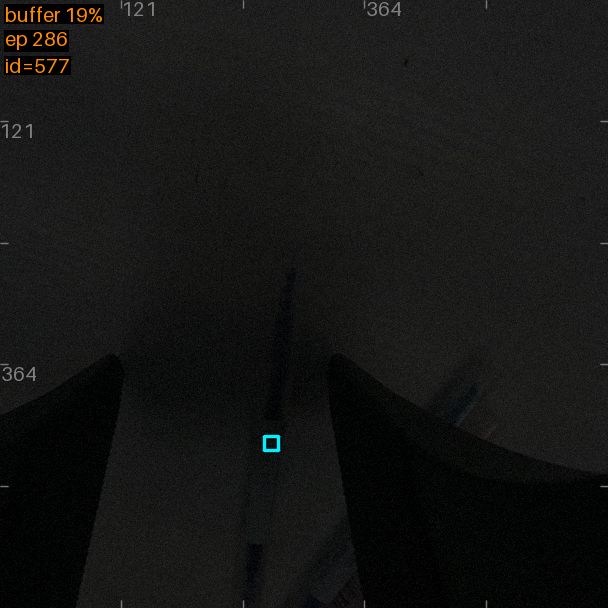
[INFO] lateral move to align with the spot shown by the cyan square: right: 0.6 inches
